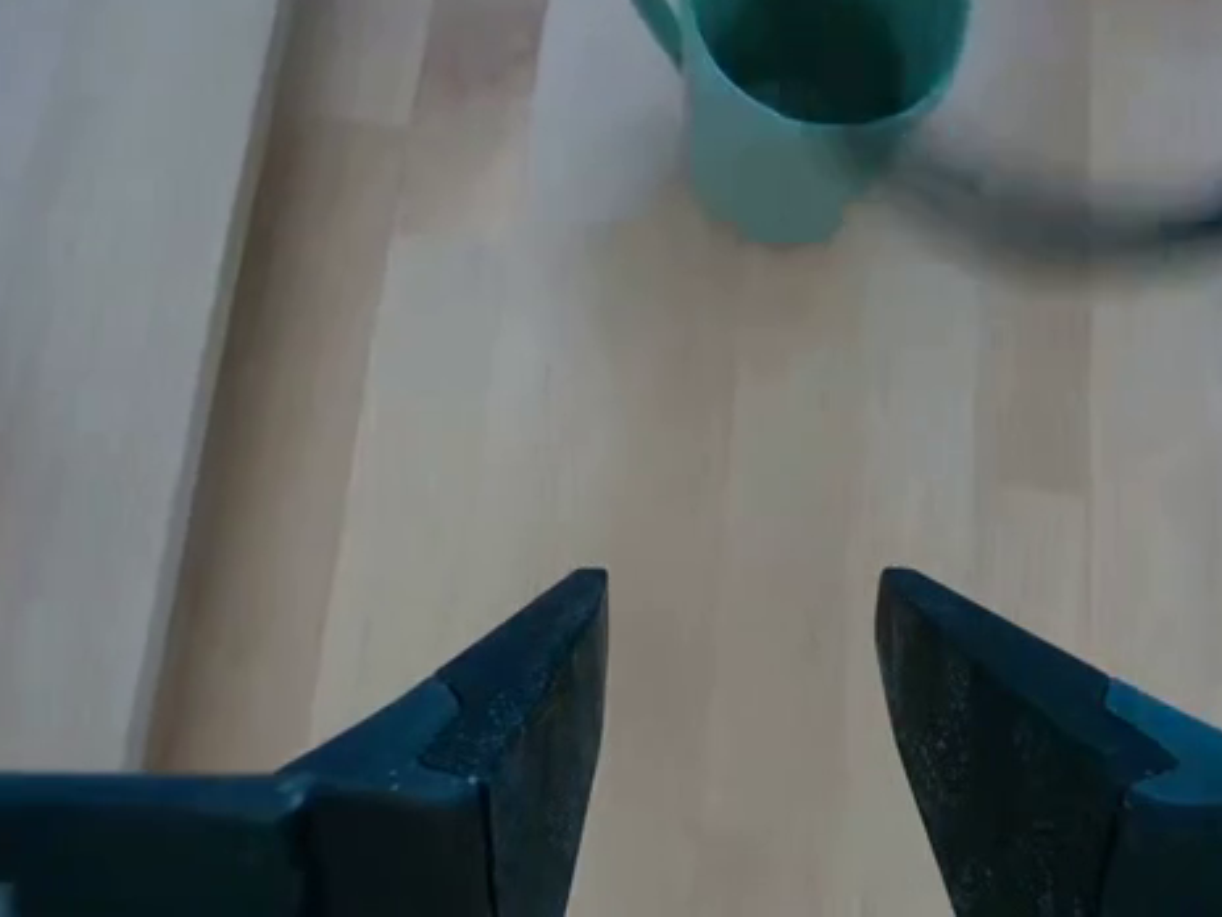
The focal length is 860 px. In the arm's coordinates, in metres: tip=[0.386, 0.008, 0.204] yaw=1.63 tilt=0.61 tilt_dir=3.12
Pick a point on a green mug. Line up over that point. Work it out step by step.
Green mug: pixel (815, 51)
Spot straight below the gripper: (659, 651)
Gap right in the image ≈ 0.058 m
Gap up in the image ≈ 0.225 m
Image right, in the arm's axes = (cos(yaw), sin(yaw)) = (cos(1.63), sin(1.63)) = (-0.059, 0.998)
Image up, in the arm's axes = (-sin(yaw), cos(yaw)) = (-0.998, -0.059)
Move = gap right × image right + gap up × image up = 0.058 × (-0.059, 0.998) + 0.225 × (-0.998, -0.059) = (-0.228, 0.045) m
Goal = tip + move = (0.386, 0.008) + (-0.228, 0.045) = (0.158, 0.053) m
Length of the move = √((-0.228)² + 0.045²) = 0.232 m
Already lined up (within 0.02 m)? 0.232 ≥ 0.02, so no
